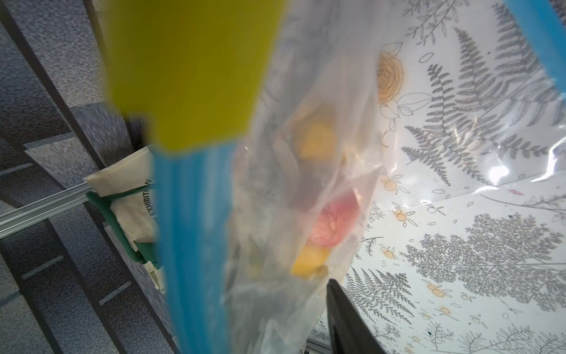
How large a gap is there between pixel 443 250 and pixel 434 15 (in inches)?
7.62

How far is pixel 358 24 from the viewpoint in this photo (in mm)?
167

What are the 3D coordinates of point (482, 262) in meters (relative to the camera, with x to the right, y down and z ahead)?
(0.180, 0.072, 0.181)

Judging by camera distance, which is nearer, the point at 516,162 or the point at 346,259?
the point at 516,162

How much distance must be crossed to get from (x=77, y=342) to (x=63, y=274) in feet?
0.512

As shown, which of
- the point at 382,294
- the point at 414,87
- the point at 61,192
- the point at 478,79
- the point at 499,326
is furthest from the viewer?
the point at 61,192

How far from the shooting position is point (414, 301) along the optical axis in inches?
10.07

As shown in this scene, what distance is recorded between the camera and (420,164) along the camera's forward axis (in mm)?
182

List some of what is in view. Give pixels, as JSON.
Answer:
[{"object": "blurred zipper", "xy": [192, 244]}]

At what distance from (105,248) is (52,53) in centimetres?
46.1

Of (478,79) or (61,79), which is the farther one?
(61,79)

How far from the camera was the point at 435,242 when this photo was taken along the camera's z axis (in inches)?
7.98

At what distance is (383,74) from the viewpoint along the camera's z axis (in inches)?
6.77

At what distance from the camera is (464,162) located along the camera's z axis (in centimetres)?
15.9

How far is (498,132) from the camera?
0.456 ft

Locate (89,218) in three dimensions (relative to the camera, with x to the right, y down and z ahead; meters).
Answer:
(-0.567, 0.108, 0.570)

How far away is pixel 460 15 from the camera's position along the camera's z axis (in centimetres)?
12.8

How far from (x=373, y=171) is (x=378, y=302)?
0.214 meters
